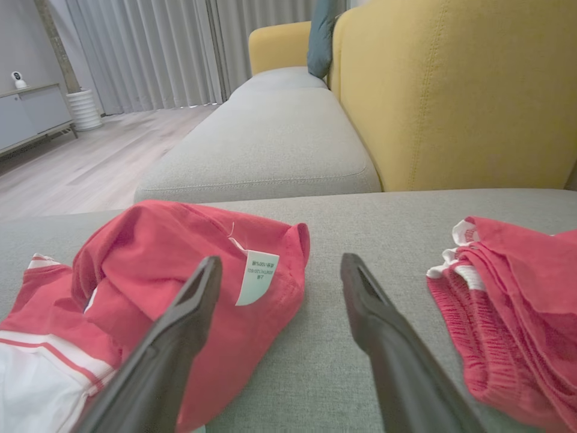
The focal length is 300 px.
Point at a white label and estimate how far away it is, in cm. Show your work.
Pixel: (258, 276)
Endpoints: (254, 301), (262, 252)
Span in the image = √((262 - 254)² + (301 - 252)²) = 50 px
Real span ≈ 3.2 cm
Distance from the camera = focal length · real span / span in the image = 300 · 3.2 / 50 = 19.2 cm
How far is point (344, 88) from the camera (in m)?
1.207
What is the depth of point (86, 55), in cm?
337.3
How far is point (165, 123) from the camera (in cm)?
291.2
